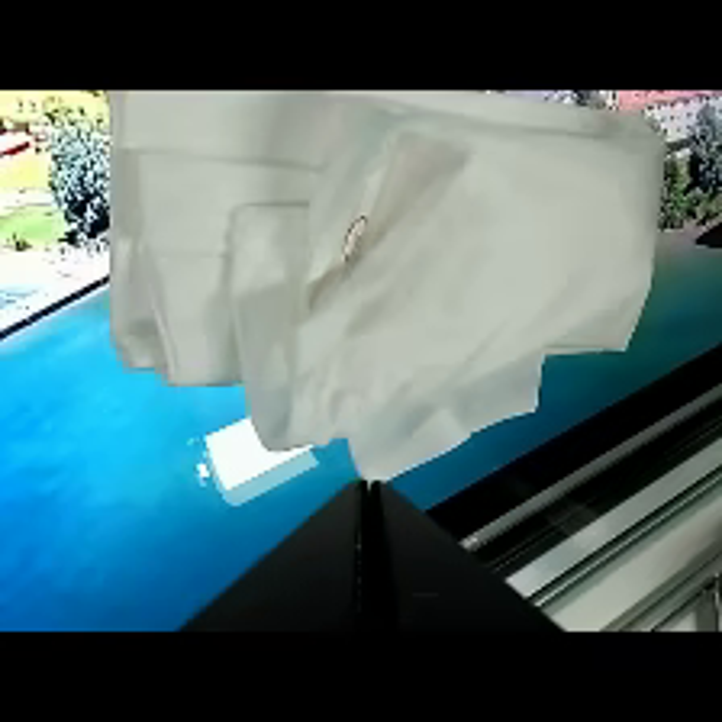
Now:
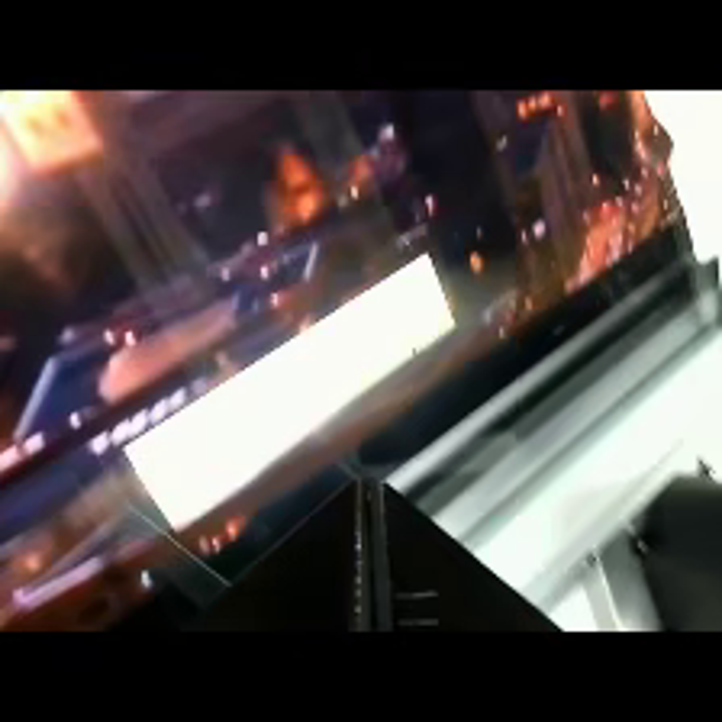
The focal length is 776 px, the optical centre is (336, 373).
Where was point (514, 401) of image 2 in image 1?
[666, 428]
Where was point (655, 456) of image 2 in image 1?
out of view
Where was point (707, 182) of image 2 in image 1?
out of view
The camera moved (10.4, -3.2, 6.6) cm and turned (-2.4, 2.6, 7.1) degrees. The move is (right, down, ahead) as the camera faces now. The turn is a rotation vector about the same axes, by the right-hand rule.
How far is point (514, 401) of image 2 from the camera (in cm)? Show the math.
Match in image 1: (666, 428)
Lens distortion: small
Corrected for the turn = (666, 428) rotated by (2.4, -2.6, -7.1) degrees = (627, 357)
Parallax in x = 627 - 514 = 113 px
Pixels from centre = 627 - 336 = 291 px
Depth = (focal length × move right - pixels from centre × move ahead) / parallax = (776 × 10.4 - 291 × 6.6) / 113 = (8070.4 - 1920.6) / 113 = 6149.8 / 113 = 54.4 cm
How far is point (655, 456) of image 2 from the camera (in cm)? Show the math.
Match in image 1: out of view, so can't triangulate
Depth ≈ 62.5 cm
